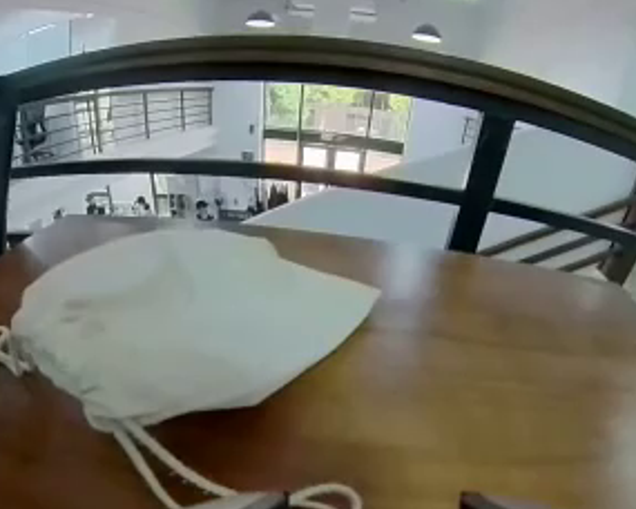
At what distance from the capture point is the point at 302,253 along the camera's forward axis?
45.2cm

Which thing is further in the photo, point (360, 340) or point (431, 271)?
point (431, 271)

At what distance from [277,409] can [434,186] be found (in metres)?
0.532

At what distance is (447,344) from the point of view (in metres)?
0.291

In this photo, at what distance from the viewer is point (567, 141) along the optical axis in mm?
1840

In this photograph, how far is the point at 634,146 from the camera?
476 mm

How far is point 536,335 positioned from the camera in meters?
0.308

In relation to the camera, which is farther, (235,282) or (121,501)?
(235,282)

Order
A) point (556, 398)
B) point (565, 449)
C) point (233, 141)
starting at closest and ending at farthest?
point (565, 449), point (556, 398), point (233, 141)

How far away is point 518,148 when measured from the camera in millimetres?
1907

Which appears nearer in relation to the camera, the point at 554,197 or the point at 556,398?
the point at 556,398

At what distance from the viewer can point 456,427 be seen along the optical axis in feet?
0.674

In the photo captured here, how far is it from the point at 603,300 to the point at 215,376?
527 millimetres

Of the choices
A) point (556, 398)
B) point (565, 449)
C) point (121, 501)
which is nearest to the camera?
point (121, 501)

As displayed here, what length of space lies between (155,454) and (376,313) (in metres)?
0.233

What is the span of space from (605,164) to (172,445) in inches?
106.59

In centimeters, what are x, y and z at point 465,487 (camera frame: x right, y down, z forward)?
(8.9, 14.2, 16.1)

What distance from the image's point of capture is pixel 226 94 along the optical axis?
299.13 inches

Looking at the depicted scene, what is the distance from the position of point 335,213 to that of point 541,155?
1.393 m

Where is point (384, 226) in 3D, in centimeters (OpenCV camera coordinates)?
(43.8, -19.2, 222.2)

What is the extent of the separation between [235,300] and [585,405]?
326mm

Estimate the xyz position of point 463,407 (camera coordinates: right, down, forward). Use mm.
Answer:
(111, 115, 223)

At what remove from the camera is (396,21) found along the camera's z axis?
5.456 metres
